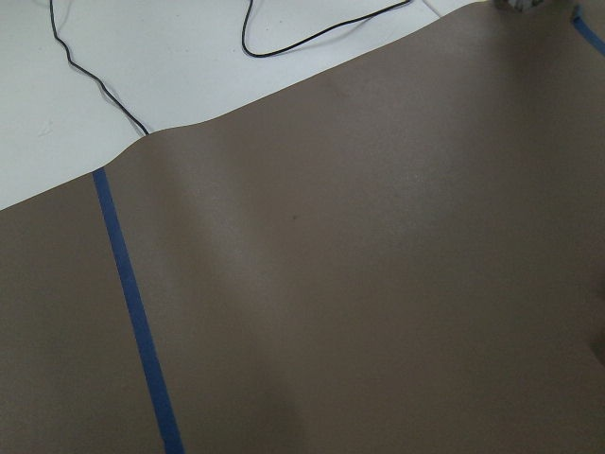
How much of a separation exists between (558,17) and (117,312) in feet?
1.356

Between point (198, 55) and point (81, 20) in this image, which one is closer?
point (198, 55)

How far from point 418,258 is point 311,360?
0.093 metres

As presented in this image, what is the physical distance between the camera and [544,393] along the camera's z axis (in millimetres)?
234

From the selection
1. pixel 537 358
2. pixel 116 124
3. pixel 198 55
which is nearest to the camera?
pixel 537 358

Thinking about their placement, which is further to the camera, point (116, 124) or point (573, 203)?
point (116, 124)

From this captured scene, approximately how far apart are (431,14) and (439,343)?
0.448 meters

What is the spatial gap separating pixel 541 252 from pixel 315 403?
0.543 ft

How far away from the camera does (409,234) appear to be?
0.289 metres

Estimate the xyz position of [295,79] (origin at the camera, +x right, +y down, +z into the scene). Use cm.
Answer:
(-0.9, -17.6, 51.7)

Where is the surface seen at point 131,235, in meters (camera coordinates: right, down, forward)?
(-0.122, 0.005, 0.315)

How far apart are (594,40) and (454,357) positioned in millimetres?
284

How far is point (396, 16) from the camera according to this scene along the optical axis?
550mm

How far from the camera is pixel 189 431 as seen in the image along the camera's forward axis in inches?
9.75

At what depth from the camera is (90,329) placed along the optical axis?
28.4cm

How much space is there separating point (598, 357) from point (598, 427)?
1.46 inches

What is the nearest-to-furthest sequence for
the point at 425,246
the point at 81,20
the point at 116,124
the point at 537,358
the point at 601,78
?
the point at 537,358 < the point at 425,246 < the point at 601,78 < the point at 116,124 < the point at 81,20

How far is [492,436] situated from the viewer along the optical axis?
8.98 inches

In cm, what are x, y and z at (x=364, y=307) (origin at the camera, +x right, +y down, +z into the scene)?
(3.8, 4.8, 26.9)

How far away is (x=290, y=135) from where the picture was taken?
0.341 m

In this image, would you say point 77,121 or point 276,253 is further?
point 77,121

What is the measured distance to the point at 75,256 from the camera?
1.023 ft

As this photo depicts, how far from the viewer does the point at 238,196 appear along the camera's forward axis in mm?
320
